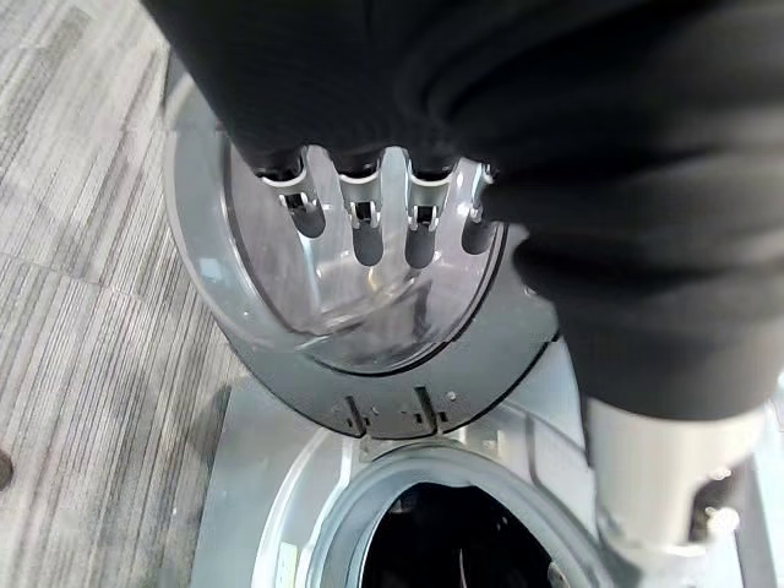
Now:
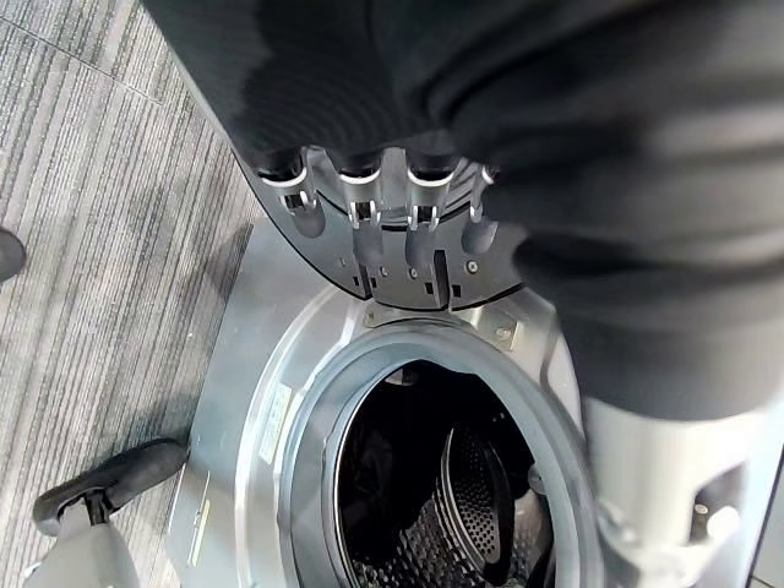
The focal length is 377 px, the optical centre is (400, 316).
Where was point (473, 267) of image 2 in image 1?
[452, 396]
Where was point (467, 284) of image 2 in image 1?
[450, 410]
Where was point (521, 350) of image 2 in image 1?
[507, 456]
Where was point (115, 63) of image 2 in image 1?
[103, 273]
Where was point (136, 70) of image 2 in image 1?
[121, 277]
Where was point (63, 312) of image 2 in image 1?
[45, 518]
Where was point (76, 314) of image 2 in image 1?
[59, 516]
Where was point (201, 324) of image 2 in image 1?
[185, 496]
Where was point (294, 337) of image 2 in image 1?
[291, 487]
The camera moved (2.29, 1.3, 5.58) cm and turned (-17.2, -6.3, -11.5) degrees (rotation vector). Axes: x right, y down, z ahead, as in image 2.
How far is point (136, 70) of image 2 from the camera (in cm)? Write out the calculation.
Match in image 1: (121, 277)
Lens distortion: small
Corrected for the turn = (121, 277) rotated by (17.2, 6.3, 11.5) degrees = (182, 109)
Shift in x = 182 - 136 = 46 px
Pixels from centre = 182 - 400 = -218 px
Depth = (focal length * move right - pixels from centre * move ahead) / shift = (377 * 2.29 - (-218) * 5.58) / 46 = (863.33 - (-1216.44)) / 46 = 2079.77 / 46 = 45.2 cm
